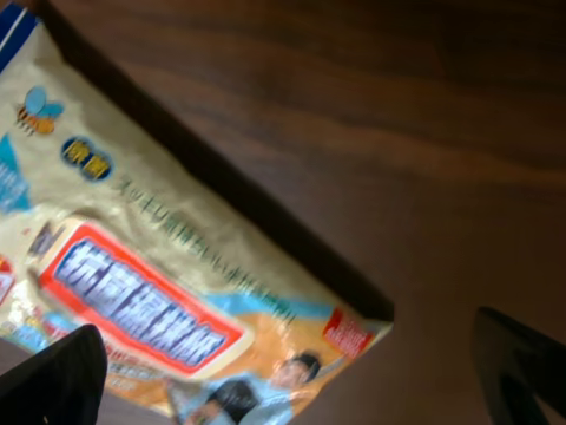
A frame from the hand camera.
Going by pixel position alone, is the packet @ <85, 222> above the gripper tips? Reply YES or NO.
YES.
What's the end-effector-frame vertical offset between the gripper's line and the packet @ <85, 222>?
To line the gripper up with the packet @ <85, 222> in its own frame, it must move 3 mm up.
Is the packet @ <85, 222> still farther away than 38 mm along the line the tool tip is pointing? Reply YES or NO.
YES
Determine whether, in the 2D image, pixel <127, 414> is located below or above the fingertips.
In the 2D image, pixel <127, 414> is below the fingertips.
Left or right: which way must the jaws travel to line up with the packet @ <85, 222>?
For alignment with the packet @ <85, 222>, the direction of travel is left.
